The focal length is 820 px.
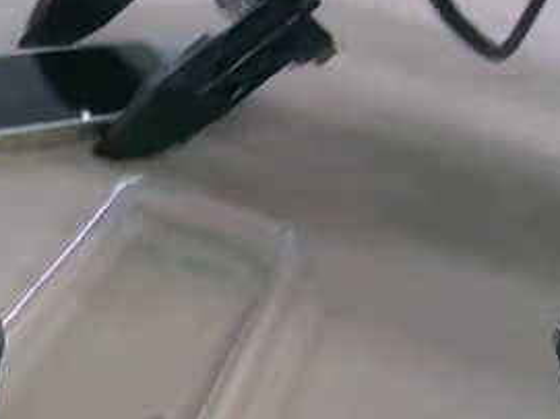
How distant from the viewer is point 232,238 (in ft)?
0.809

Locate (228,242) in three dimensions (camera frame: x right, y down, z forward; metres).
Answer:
(-0.016, 0.010, 0.245)

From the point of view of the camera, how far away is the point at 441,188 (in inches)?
11.76

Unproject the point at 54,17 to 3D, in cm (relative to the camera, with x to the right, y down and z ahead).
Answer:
(-8.6, -7.3, 31.4)

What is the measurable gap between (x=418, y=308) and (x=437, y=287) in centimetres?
1.4

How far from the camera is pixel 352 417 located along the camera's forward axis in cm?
19.8

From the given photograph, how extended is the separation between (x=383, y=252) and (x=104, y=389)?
0.106 meters

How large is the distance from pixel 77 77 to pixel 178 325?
123 millimetres

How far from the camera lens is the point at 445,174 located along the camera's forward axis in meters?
0.307

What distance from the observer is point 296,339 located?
217 mm

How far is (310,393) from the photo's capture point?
20.2 cm

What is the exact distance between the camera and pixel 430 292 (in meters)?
0.247

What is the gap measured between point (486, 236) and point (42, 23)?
181mm

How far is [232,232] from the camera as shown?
249 millimetres

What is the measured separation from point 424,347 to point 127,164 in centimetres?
11.1

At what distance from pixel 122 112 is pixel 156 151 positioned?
0.017m

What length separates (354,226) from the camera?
0.266 metres

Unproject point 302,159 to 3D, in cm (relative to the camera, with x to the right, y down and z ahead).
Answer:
(0.8, -1.7, 29.3)
